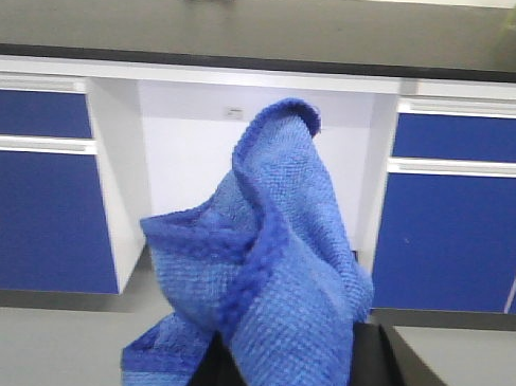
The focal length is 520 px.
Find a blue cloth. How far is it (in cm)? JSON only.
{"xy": [272, 280], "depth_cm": 9.5}
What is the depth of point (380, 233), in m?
1.340
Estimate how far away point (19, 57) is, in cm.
109.6
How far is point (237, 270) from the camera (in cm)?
9.9
